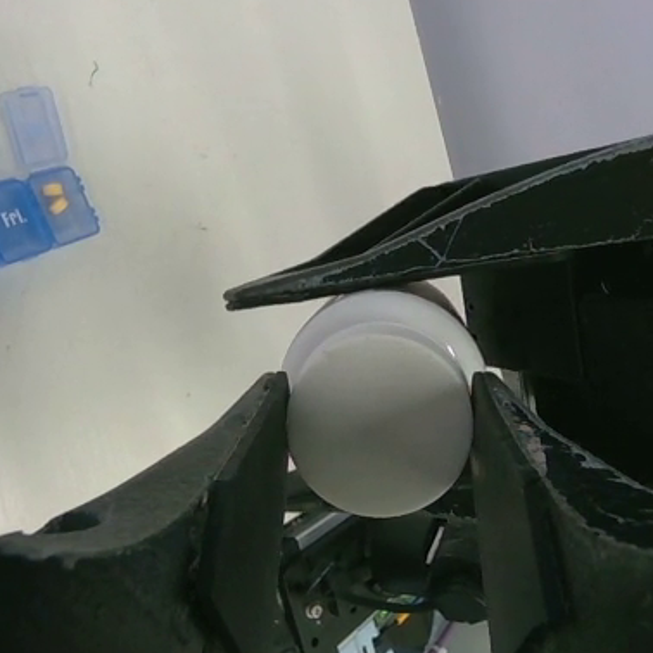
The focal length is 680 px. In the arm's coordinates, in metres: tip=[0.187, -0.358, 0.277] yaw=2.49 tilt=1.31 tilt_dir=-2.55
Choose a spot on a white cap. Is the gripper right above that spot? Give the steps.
White cap: pixel (382, 363)
Spot straight below the gripper: (379, 388)
Gap right in the picture ≈ -0.010 m
Gap up in the picture ≈ 0.003 m
Picture right, in the arm's axes = (cos(yaw), sin(yaw)) = (cos(2.49), sin(2.49)) = (-0.795, 0.606)
Picture up, in the arm's axes = (-sin(yaw), cos(yaw)) = (-0.606, -0.795)
Move = gap right × picture right + gap up × picture up = -0.010 × (-0.795, 0.606) + 0.003 × (-0.606, -0.795) = (0.006, -0.008) m
Goal = tip + move = (0.187, -0.358) + (0.006, -0.008) = (0.193, -0.366) m
Distance to move = √(0.006² + (-0.008)²) = 0.010 m
Lined up (within 0.02 m)? 0.010 < 0.02, so yes
